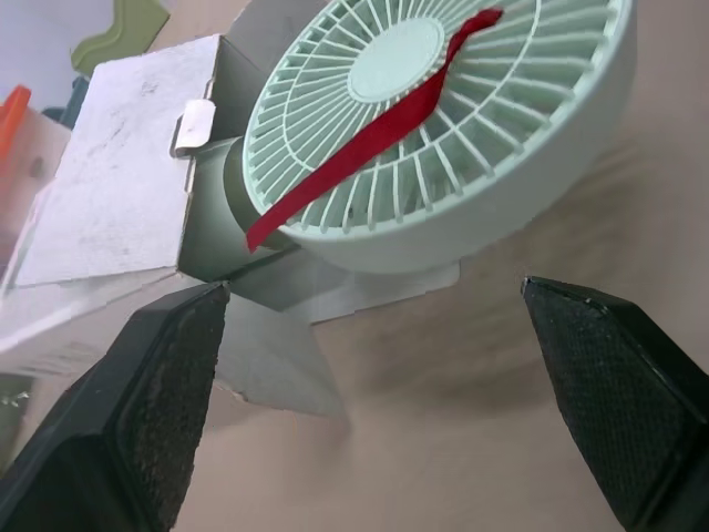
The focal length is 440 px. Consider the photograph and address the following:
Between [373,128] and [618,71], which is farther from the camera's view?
[373,128]

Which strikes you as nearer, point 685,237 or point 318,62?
point 685,237

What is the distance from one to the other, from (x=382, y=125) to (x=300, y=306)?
12.9 cm

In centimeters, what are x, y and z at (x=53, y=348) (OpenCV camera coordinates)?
(-16.5, 4.5, 23.5)

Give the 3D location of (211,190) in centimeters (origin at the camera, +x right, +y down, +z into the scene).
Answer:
(-6.4, -3.5, 19.4)

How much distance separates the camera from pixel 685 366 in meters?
0.062

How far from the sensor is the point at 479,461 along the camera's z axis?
0.150m

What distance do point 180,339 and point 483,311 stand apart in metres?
0.133

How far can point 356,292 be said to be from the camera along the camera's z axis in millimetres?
219

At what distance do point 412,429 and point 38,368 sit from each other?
0.240 m

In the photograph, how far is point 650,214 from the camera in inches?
6.01

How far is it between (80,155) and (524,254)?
0.218 metres

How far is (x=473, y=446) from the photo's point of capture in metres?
0.154

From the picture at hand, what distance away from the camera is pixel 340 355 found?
20.9 centimetres

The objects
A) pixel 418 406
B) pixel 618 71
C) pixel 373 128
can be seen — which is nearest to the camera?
pixel 618 71

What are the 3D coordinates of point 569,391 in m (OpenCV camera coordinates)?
(0.042, 0.024, 0.083)

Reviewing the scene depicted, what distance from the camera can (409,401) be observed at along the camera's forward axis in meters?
0.178

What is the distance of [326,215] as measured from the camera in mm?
135

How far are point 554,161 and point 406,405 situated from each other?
4.47 inches

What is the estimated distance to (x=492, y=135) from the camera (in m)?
0.111

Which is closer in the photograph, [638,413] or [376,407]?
[638,413]

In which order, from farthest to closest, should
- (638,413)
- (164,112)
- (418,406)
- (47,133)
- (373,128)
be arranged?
(47,133) → (164,112) → (418,406) → (373,128) → (638,413)

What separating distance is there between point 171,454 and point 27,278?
0.167 metres
